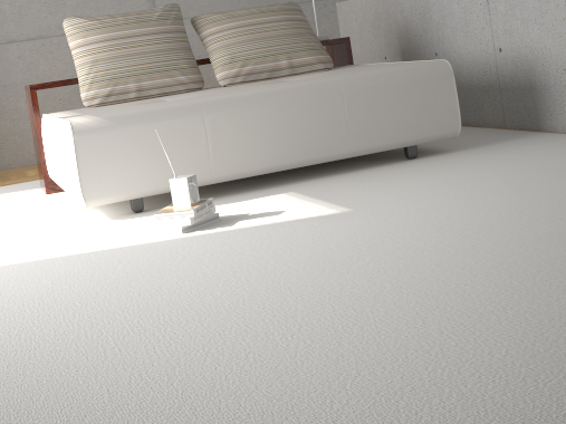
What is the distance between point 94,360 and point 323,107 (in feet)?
9.22

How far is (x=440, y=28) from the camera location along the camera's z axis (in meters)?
6.77

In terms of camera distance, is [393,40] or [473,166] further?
[393,40]

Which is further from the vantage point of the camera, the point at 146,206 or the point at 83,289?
the point at 146,206

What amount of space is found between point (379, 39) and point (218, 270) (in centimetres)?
465

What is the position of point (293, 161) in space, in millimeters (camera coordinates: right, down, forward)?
(53, -268, 5200)

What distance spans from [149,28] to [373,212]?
277 cm

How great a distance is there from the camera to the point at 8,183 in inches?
292

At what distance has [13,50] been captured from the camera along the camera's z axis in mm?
8483

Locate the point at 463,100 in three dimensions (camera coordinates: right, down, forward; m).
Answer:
(1.23, -0.75, 6.68)

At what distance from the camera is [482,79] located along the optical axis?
21.0ft

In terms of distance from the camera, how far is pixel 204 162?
5044 millimetres

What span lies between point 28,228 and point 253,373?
300cm

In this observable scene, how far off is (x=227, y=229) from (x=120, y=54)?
2.34 metres

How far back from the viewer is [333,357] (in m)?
2.41

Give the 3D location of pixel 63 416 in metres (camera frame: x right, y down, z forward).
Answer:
(-0.50, 0.46, 2.29)

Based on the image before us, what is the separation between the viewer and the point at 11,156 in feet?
28.2

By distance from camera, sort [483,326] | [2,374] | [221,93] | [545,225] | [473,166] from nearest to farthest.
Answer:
[483,326]
[2,374]
[545,225]
[473,166]
[221,93]

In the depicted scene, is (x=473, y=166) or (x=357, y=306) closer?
(x=357, y=306)

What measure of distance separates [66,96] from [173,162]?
158 inches

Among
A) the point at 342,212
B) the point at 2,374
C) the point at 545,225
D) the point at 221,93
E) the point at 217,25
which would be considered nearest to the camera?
the point at 2,374

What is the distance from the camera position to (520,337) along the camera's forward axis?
236cm

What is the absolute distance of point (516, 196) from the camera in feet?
13.2
